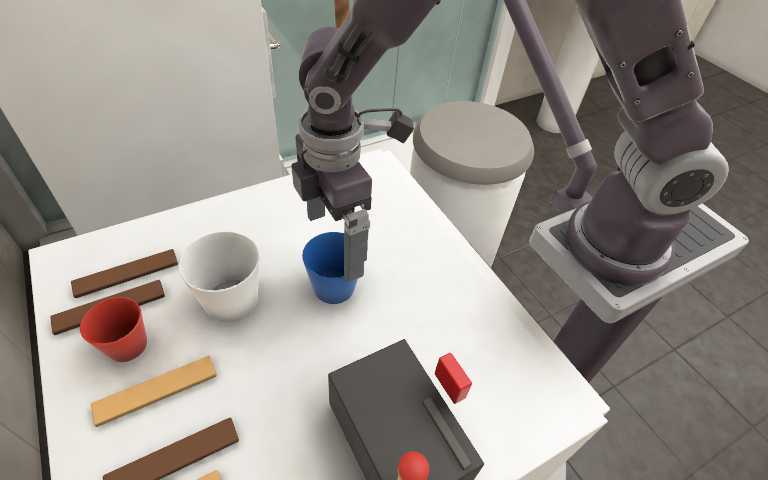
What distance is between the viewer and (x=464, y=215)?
1464mm

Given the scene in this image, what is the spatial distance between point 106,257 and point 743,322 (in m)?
2.042

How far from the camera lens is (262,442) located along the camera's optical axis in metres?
0.560

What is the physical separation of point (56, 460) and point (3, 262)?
1.346 m

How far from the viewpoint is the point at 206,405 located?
1.917 ft

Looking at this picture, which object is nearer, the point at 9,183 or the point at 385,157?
the point at 385,157

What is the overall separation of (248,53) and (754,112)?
9.673 feet

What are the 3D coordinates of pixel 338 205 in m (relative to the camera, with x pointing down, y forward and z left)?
(-0.038, 0.528, 0.050)

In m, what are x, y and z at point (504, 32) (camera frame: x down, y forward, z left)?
(-0.938, 2.185, -0.544)

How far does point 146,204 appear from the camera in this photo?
1.271m

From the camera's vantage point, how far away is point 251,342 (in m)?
0.644

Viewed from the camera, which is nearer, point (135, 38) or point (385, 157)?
point (385, 157)

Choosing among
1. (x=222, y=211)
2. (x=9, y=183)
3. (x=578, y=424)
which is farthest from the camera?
(x=9, y=183)

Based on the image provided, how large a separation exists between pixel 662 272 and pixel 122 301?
2.176 feet

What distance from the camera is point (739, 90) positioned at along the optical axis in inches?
115.11

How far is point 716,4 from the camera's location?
118.42 inches

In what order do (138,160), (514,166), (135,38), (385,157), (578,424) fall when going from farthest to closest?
(514,166) > (138,160) > (135,38) > (385,157) > (578,424)

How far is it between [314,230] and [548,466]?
47.7cm

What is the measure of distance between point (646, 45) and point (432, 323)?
0.428 metres

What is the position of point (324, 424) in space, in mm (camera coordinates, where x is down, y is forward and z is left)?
(221, 578, 71)

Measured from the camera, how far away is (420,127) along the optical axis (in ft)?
4.758

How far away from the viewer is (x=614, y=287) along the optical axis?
577mm

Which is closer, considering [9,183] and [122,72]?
[122,72]
